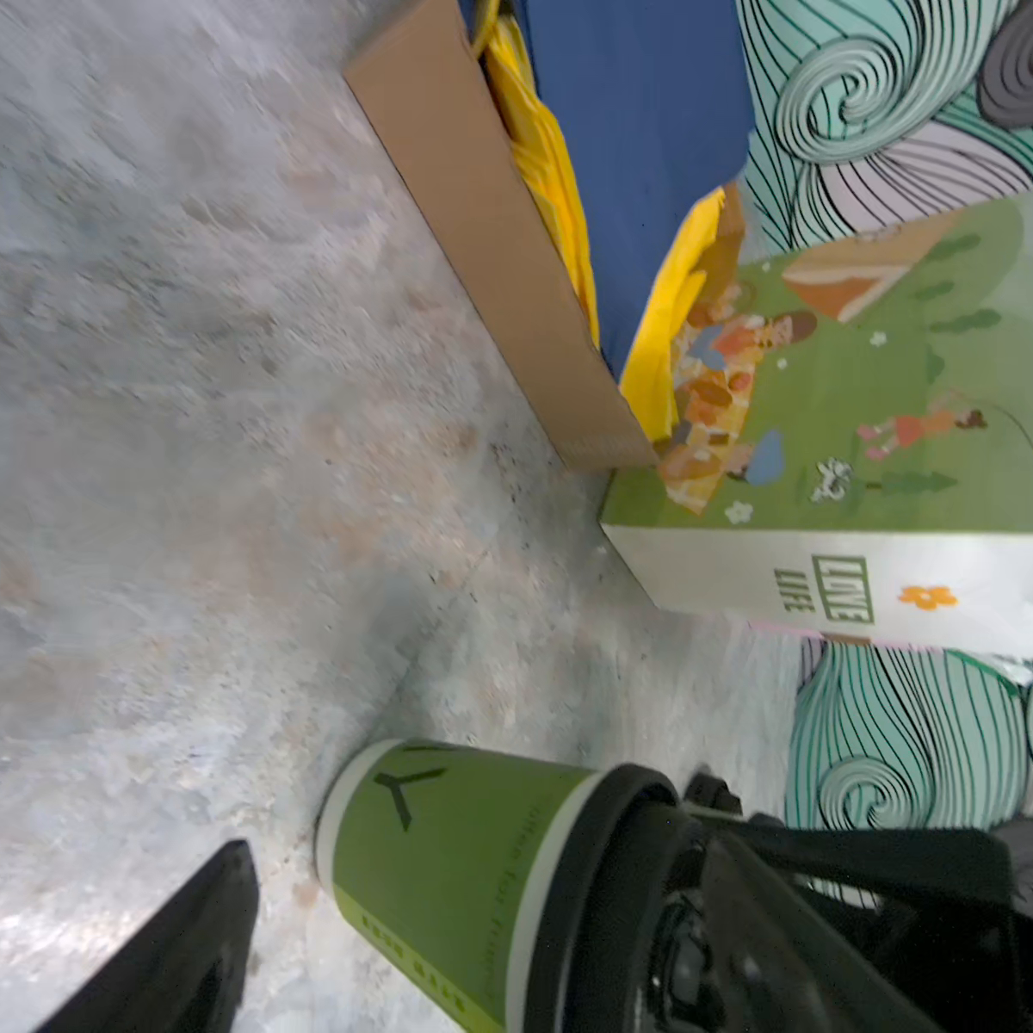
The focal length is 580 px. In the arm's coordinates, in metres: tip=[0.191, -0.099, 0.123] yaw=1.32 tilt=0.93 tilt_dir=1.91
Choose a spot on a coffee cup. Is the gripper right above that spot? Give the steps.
Coffee cup: at (437, 885)
Spot straight below the gripper: (171, 710)
Offset right in the picture: about 0.048 m
Offset up in the picture: about -0.046 m
Picture right, in the arm's axes = (cos(yaw), sin(yaw)) = (cos(1.32), sin(1.32)) = (0.248, 0.969)
Picture up, in the arm's axes = (-sin(yaw), cos(yaw)) = (-0.969, 0.248)
Move = offset right * picture right + offset up * picture up = 0.048 * (0.248, 0.969) + (-0.046) * (-0.969, 0.248) = (0.056, 0.035) m
Target = tip + move = (0.191, -0.099) + (0.056, 0.035) = (0.247, -0.064) m
Distance to move = sqrt(0.056^2 + 0.035^2) = 0.066 m
Lined up (within 0.02 m)? 0.066 >= 0.02, so no
